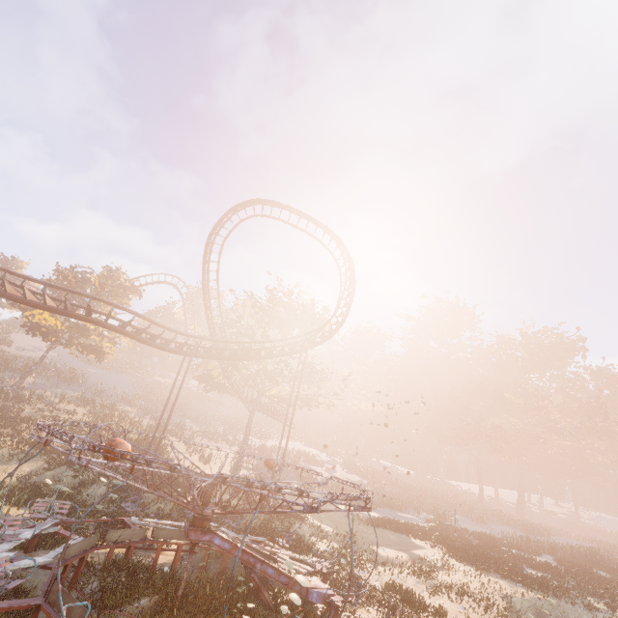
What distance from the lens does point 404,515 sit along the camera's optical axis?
32.6m

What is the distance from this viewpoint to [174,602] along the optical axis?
8.36m

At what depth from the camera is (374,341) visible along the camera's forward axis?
216 feet

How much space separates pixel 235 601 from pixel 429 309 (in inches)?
2794

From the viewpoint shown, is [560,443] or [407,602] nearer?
[407,602]

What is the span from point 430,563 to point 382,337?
166 ft

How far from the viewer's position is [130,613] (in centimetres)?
819

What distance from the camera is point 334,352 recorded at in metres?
69.6

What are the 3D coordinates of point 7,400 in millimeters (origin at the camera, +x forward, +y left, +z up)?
(28688, 28015, -8472)

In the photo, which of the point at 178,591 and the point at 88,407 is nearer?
the point at 178,591

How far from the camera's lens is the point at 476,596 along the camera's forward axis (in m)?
13.9

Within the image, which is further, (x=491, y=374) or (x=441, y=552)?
(x=491, y=374)

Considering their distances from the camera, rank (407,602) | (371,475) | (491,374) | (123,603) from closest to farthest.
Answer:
(123,603) < (407,602) < (371,475) < (491,374)

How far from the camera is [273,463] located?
12969mm

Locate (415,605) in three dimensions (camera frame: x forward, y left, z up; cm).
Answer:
(1220, -421, -1173)

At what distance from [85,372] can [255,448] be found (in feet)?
105

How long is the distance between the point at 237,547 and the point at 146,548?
653cm

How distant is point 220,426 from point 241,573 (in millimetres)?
41749

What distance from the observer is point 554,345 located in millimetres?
65875

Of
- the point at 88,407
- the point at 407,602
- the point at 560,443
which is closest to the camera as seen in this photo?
the point at 407,602

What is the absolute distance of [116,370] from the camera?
61031 mm

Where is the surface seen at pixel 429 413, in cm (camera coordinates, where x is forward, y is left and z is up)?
(6272, -2440, -2127)

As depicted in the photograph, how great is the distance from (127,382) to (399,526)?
49789mm
